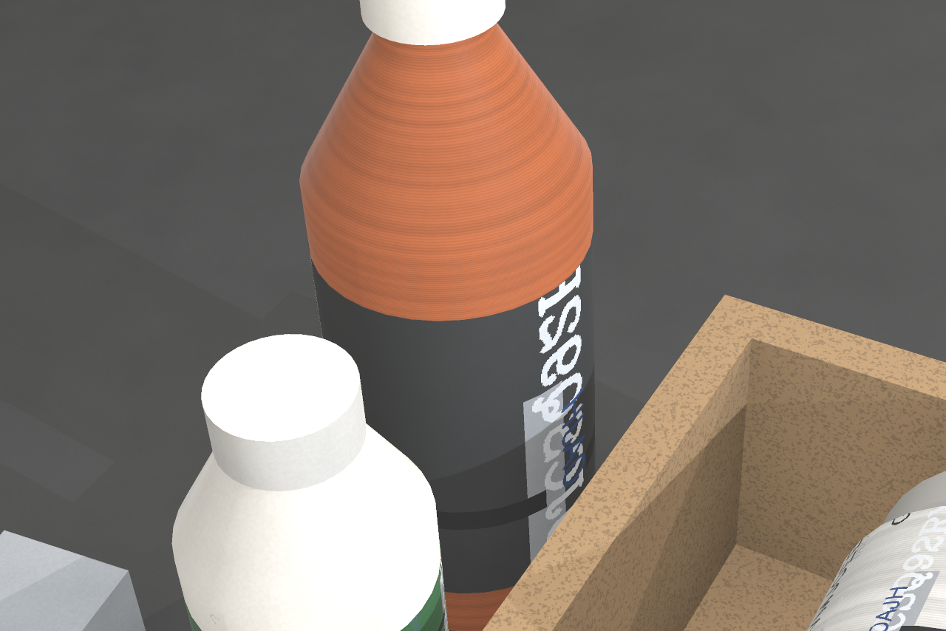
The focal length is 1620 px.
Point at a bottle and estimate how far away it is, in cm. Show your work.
Position in the image: (304, 504)
Edge pixels: (194, 482), (427, 482)
Apparent size = 427 - 194 = 233 px
True size ≈ 4.7 cm
Distance from the camera = focal length × true size / apparent size = 1620 × 4.7 / 233 = 32.7 cm
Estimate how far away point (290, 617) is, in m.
0.308
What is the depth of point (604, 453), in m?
0.462
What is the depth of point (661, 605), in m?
0.382
